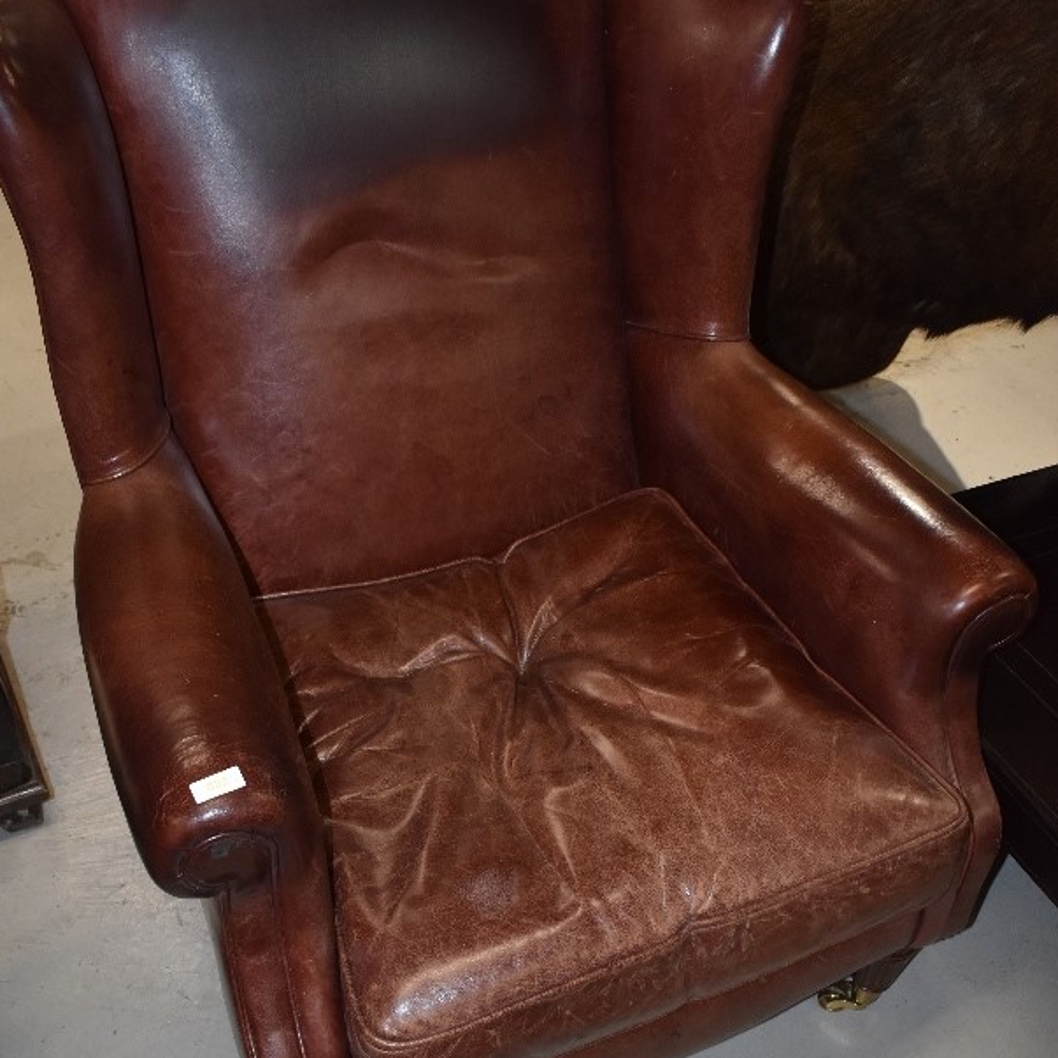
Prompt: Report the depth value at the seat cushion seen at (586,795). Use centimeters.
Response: 163.3 cm

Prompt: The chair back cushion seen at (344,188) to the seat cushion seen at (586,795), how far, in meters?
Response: 0.580 m

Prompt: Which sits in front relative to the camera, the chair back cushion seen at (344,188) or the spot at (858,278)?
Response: the chair back cushion seen at (344,188)

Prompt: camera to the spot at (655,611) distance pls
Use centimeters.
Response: 182.0 cm

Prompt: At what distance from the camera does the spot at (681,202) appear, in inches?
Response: 72.2 in

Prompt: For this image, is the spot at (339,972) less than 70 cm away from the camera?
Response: nope

